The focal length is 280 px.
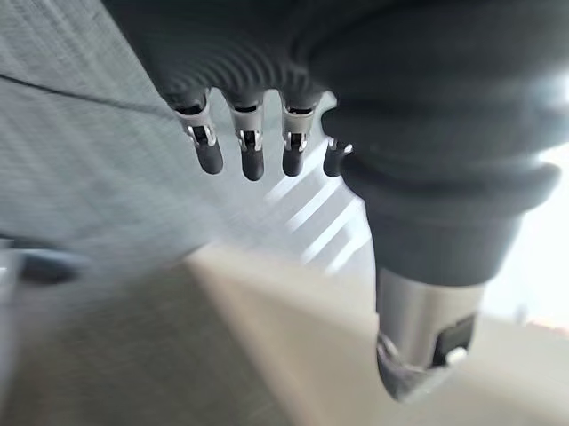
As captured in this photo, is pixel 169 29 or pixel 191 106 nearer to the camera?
pixel 169 29

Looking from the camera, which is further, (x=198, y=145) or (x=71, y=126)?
(x=71, y=126)

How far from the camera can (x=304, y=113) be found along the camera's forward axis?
0.133 m

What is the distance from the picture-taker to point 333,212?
100.0 centimetres

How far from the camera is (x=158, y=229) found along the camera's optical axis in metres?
0.647

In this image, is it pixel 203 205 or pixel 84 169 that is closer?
pixel 84 169

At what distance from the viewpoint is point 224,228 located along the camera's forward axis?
0.749 metres

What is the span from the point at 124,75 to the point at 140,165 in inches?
7.20

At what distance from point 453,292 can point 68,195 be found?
668mm

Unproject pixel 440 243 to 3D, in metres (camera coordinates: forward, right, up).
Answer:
(0.063, 0.035, -0.004)

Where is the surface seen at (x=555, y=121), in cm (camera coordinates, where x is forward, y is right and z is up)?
(6.2, 6.1, 2.4)

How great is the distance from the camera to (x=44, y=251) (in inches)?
20.75

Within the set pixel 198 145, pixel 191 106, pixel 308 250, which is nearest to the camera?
pixel 191 106

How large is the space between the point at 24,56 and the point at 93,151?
18.6cm

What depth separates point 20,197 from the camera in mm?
501

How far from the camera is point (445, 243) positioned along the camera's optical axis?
6.2cm

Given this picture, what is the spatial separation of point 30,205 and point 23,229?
0.045m

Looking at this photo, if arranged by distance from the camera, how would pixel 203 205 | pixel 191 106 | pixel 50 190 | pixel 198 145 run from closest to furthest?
pixel 191 106 < pixel 198 145 < pixel 50 190 < pixel 203 205

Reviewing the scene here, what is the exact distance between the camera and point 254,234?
810 mm

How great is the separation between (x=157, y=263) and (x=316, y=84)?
0.669 metres

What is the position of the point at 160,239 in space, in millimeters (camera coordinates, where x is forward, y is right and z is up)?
(650, -295, -26)

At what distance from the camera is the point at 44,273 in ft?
1.734

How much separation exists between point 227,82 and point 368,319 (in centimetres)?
24.6
